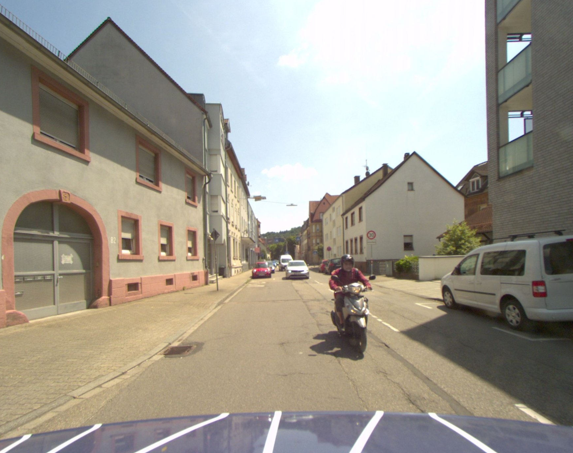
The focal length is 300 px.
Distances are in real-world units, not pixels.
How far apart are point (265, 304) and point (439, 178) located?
82.6ft

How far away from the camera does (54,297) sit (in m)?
7.98

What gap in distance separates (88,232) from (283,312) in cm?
662

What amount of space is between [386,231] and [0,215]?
27.1 m

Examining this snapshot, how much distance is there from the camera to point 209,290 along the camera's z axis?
15.2 metres

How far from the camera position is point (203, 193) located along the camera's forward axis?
1786 centimetres

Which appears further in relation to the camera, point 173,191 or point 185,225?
point 185,225

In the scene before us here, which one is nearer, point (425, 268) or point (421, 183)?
point (425, 268)

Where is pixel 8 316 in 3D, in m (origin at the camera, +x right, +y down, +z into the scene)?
(-6.34, 2.04, 6.46)

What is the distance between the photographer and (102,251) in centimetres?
955

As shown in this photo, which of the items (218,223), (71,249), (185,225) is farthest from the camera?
(218,223)

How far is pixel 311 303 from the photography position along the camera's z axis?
1073cm

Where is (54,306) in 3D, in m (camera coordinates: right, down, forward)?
(-6.46, 2.23, 7.97)

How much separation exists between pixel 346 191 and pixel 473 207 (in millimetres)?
14732

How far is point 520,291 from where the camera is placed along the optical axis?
584cm

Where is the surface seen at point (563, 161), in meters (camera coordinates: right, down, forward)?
(7.74, -1.74, 8.90)

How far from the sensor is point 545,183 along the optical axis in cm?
945

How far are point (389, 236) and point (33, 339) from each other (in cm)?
2711

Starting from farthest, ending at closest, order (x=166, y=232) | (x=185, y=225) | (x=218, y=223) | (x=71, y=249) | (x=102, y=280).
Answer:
(x=218, y=223) → (x=185, y=225) → (x=166, y=232) → (x=102, y=280) → (x=71, y=249)

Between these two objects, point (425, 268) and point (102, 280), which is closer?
point (102, 280)

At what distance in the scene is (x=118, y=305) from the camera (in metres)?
9.87

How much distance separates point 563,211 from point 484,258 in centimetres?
373

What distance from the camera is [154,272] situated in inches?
484
